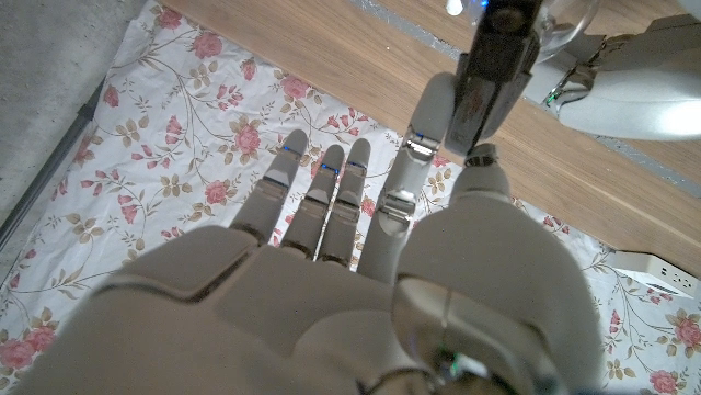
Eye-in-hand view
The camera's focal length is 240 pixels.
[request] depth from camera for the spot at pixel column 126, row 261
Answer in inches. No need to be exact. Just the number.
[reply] 20
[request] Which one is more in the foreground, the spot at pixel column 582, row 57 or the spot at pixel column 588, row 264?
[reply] spot at pixel column 582, row 57
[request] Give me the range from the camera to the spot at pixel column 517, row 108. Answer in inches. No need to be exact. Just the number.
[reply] 14
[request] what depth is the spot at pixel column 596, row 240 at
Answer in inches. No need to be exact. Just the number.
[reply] 24
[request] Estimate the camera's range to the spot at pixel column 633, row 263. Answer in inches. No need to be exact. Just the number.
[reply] 22
